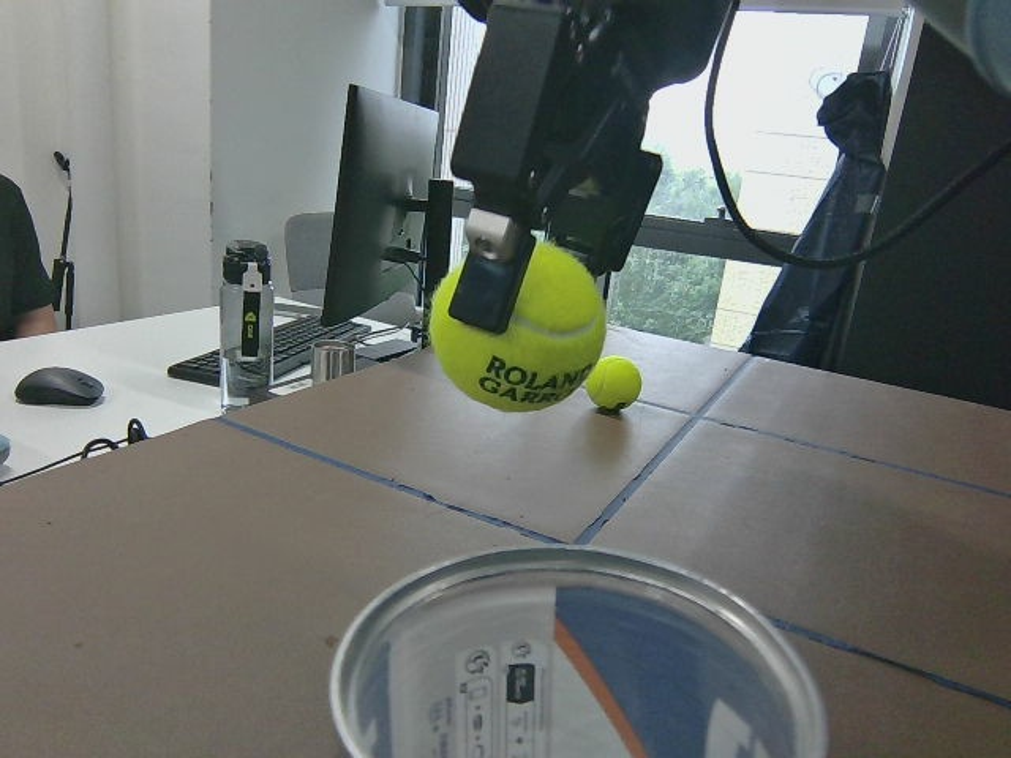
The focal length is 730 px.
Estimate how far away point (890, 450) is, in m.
0.877
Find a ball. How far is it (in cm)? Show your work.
Location: (616, 379)
Opposite edges: (595, 402), (634, 363)
Apparent size = √((634 − 595)² + (402 − 363)²) = 55 px
Real size ≈ 6.6 cm
Depth = focal length × real size / apparent size = 730 × 6.6 / 55 = 87.6 cm
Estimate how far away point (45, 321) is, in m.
1.457
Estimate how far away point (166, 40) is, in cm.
208.7
